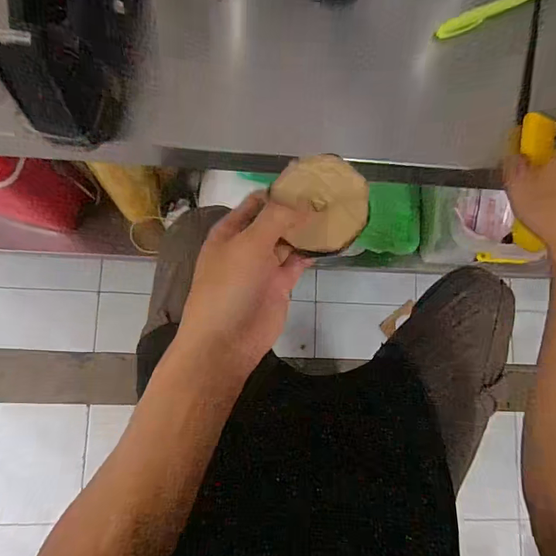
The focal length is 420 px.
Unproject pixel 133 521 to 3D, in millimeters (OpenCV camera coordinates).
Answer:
(-98, 166, 280)

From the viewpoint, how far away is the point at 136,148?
0.866 m

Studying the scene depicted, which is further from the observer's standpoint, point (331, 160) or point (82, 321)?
point (82, 321)

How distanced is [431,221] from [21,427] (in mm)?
1242

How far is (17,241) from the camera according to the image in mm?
1231

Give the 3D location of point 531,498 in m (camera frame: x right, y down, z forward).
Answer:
(0.208, 0.181, 0.333)

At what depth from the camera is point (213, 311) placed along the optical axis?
258 millimetres

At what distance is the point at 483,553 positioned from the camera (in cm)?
111.2

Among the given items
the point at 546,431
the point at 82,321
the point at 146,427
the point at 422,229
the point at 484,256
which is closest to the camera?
the point at 146,427

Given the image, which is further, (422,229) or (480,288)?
(422,229)

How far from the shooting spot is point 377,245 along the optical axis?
0.979 meters

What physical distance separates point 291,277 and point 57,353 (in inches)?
46.70

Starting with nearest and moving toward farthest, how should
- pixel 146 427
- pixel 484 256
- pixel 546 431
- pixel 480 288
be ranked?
1. pixel 146 427
2. pixel 546 431
3. pixel 480 288
4. pixel 484 256

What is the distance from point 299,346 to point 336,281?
22.0 cm

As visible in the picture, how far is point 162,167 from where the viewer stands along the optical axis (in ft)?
3.053

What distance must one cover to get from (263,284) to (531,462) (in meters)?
0.269

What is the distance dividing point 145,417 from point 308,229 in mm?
171

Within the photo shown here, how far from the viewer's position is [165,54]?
2.562ft

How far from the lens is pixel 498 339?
0.560m

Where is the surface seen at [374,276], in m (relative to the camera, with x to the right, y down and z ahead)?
(0.280, -0.003, 1.211)

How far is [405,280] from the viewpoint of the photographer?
1.200 m

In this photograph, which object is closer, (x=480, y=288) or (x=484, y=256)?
(x=480, y=288)

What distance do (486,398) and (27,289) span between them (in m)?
1.253
